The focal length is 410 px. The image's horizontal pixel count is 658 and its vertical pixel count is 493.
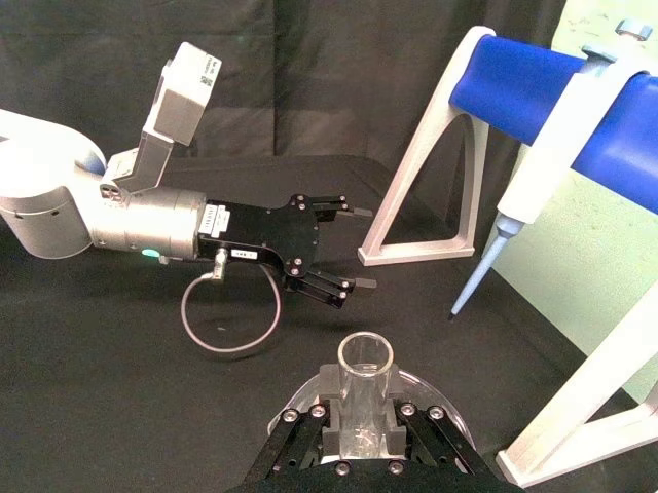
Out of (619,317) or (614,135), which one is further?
(619,317)

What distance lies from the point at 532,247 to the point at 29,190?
2.740 ft

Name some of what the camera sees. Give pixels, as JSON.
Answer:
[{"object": "test tube", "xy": [366, 358]}]

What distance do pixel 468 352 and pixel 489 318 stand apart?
0.066 metres

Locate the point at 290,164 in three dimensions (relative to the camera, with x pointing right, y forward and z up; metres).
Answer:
(-0.070, 0.749, 0.153)

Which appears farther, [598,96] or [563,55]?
[563,55]

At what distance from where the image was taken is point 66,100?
0.616 metres

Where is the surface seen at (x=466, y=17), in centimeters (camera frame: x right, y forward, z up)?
(22.1, 64.2, 36.8)

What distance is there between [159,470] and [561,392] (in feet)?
0.923

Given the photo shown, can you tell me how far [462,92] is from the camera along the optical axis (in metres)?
0.399

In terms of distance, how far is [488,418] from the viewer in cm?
35.6

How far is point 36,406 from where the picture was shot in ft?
1.012

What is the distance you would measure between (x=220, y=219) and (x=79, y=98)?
1.512ft

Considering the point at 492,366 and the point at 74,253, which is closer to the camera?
the point at 74,253

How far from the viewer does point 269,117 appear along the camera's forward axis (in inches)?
28.48

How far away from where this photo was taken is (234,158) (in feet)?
2.439

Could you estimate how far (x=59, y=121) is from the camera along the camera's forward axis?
0.630 metres

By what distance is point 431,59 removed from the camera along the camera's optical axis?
2.290 feet
